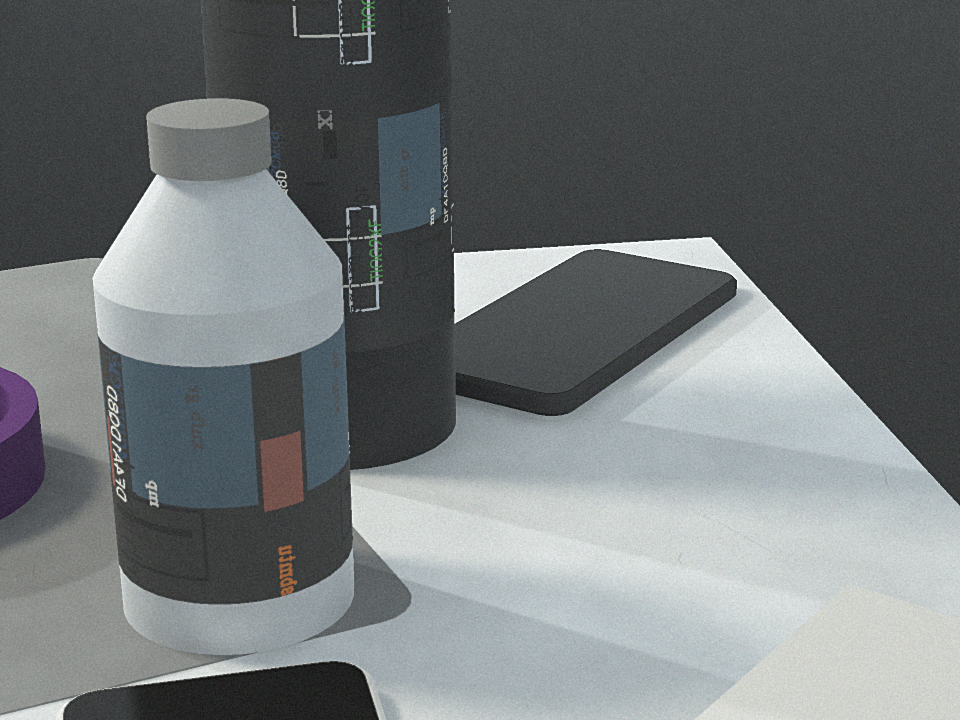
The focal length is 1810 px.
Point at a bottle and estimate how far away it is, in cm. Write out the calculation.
Pixel: (225, 395)
Edges: (206, 99), (241, 653)
Apparent size = sqrt((241 - 206)^2 + (653 - 99)^2) = 555 px
Actual size: about 14.2 cm
Depth = focal length * actual size / apparent size = 1810 * 14.2 / 555 = 46.3 cm
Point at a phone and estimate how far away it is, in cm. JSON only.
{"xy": [580, 328], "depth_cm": 66.4}
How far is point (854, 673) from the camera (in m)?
0.38
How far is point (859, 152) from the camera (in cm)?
333.7
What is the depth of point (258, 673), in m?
0.45
